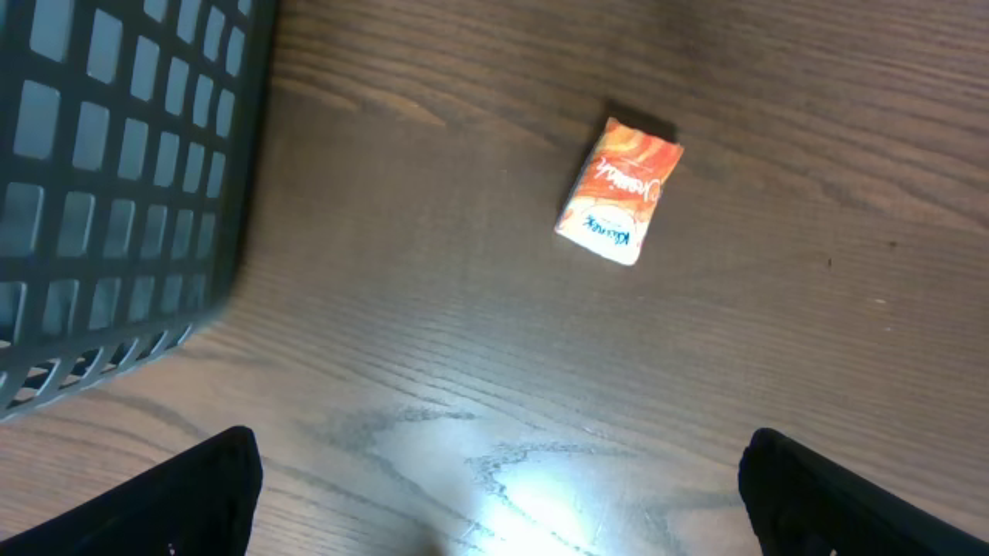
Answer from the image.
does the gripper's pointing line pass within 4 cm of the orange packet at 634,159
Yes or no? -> No.
